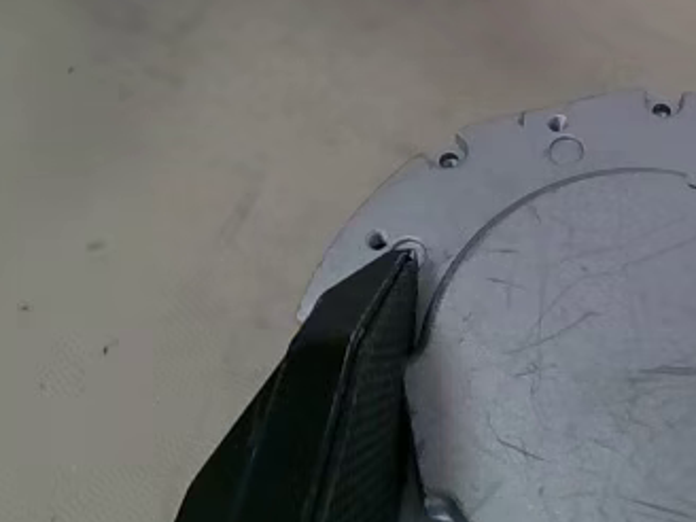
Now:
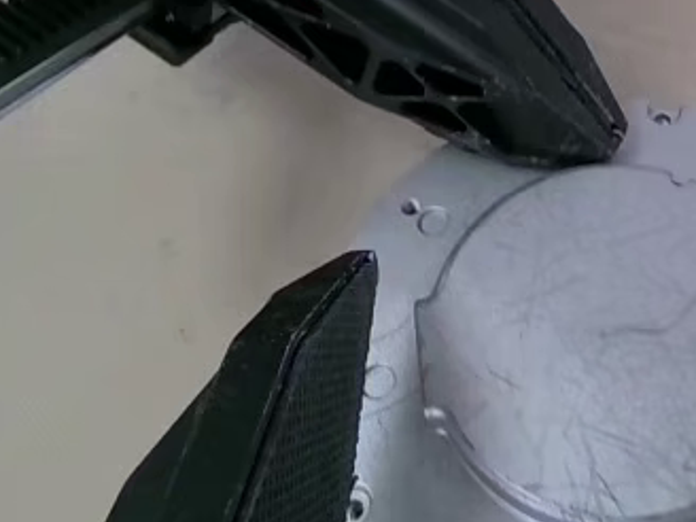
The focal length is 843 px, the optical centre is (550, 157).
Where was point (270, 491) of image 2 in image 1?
on the gripper
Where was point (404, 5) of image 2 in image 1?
moved
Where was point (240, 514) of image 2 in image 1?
on the gripper
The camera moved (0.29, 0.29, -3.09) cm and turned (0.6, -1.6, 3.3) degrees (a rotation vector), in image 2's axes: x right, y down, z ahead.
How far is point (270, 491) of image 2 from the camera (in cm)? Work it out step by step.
In image 1: it moves with the camera, so can't triangulate
Depth by eye ≈ 6.7 cm
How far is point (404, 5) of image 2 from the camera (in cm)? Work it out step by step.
In image 1: it moved, so can't triangulate
Depth by eye ≈ 12.5 cm
